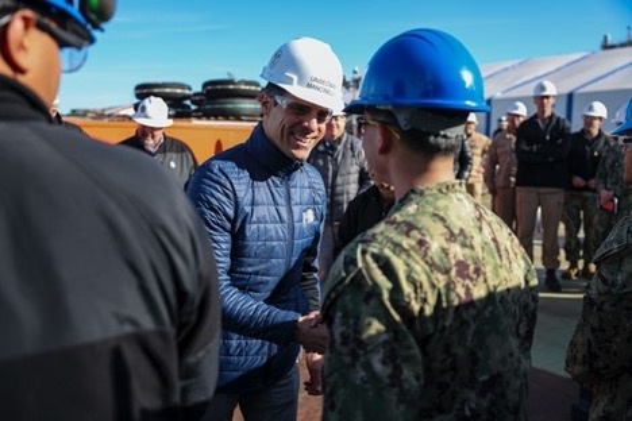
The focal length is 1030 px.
1. distance from camera to the point at <282, 101>? (Unit: m) Leave out the unit.
3.11
2. distance from camera to the white hard hat @ <307, 72>? (Unit: m) Leave out the unit.
3.10
3. distance from camera to the blue hard hat @ <422, 74>? (Unit: m) Leave out the unit.
2.38
4. distance from camera to the blue puffer jacket @ <259, 254>? (Unit: m) Leave out the unit.
3.03
5. distance from camera to the point at <157, 301>? (Unit: m) Leave out the unit.
1.98
6. distance from camera to the point at <83, 274>? (Unit: m) Leave out the unit.
1.93
7. What distance is the point at <18, 199> from the camera at? (Unit: m) Leave out the unit.
1.91
8. How long would a straight line from the white hard hat @ <307, 72> to the blue hard hat @ <422, 74> be? (Unit: m) Leave out the unit.
0.78
